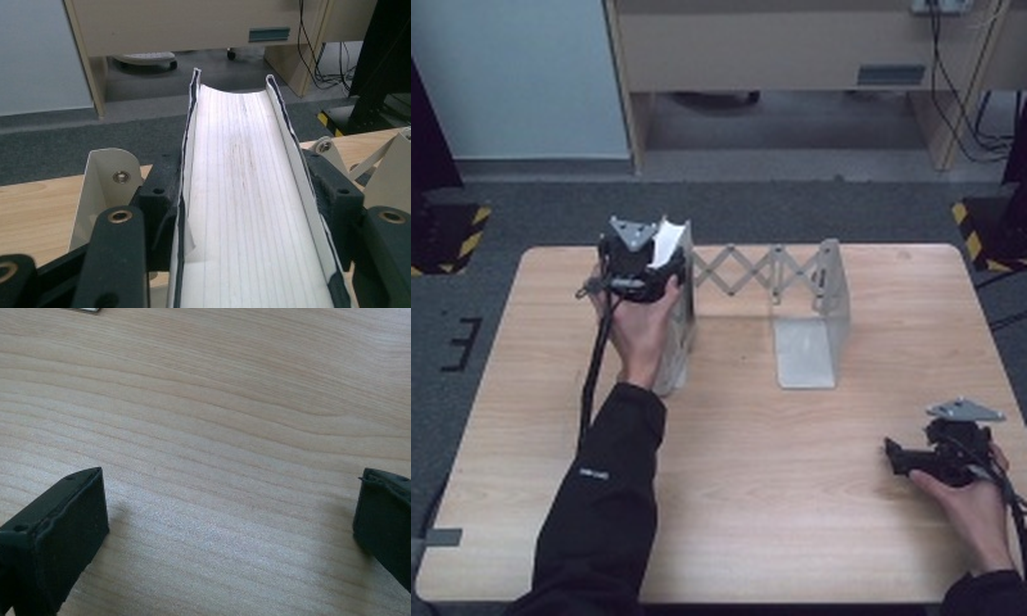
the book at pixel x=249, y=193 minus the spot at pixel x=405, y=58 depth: -113.5 cm
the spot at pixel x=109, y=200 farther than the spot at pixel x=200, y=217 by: 9.2 cm
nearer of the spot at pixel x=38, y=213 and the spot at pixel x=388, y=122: the spot at pixel x=38, y=213
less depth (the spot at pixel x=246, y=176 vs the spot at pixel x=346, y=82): the spot at pixel x=246, y=176
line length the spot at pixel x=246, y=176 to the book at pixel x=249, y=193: 0.7 cm
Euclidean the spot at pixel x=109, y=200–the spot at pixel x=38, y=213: 20.1 cm
